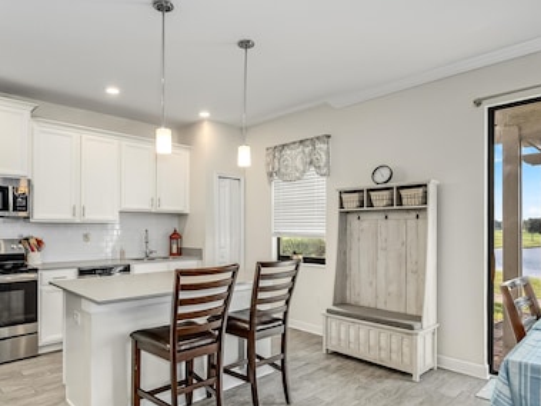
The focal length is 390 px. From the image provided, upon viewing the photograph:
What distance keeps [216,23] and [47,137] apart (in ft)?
8.00

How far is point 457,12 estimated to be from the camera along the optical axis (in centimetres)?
288

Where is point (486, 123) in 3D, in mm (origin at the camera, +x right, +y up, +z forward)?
(1849, 669, 3599)

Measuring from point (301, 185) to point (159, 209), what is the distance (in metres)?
1.92

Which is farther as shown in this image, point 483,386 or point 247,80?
point 247,80

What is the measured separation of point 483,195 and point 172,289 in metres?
2.78

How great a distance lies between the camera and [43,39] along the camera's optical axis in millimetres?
3051

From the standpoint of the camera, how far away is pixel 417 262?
378 centimetres

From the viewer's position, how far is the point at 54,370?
3.30 m

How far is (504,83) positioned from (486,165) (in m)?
0.68

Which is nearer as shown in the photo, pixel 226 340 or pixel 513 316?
pixel 513 316

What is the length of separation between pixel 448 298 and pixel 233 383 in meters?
2.14

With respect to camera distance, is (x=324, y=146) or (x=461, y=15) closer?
(x=461, y=15)

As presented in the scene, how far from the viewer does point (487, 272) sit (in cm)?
352

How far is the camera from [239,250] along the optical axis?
18.1 ft

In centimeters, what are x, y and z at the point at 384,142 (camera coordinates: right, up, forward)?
(117, 61, 422)

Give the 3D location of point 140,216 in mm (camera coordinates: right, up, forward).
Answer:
(-1798, -195, 5191)

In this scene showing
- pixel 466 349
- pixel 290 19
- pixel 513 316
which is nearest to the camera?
pixel 513 316

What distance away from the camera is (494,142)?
367cm

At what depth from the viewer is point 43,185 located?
405 centimetres

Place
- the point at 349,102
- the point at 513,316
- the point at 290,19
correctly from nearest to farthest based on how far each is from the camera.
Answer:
the point at 513,316 < the point at 290,19 < the point at 349,102

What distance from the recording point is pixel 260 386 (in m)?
3.11

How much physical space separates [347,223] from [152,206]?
2.52 meters
